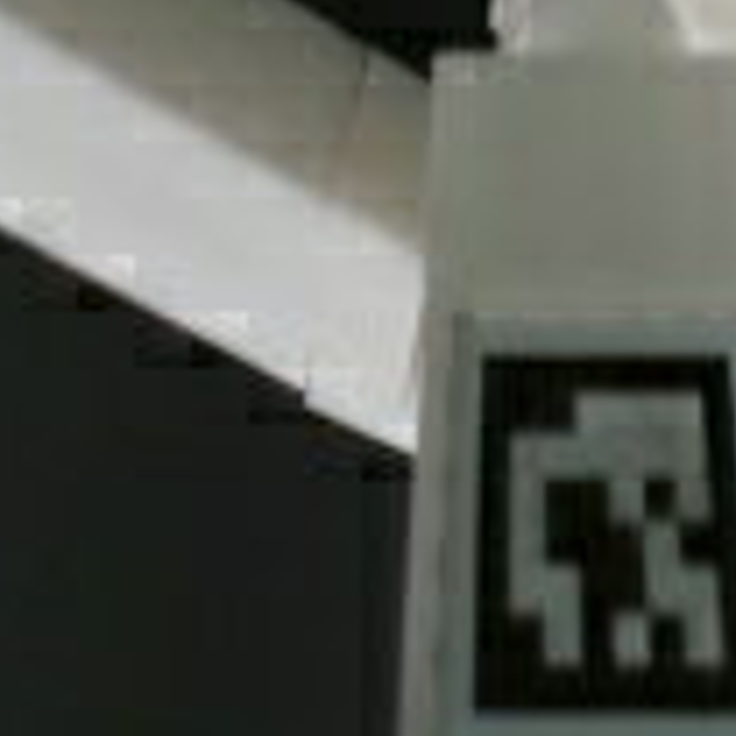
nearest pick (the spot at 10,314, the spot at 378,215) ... The spot at 378,215.
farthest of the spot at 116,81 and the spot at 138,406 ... The spot at 138,406.
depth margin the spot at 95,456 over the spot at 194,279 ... 54 millimetres.
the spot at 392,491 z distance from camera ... 220 millimetres.
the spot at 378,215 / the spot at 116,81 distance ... 39 millimetres.
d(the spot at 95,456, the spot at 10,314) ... 21 millimetres.
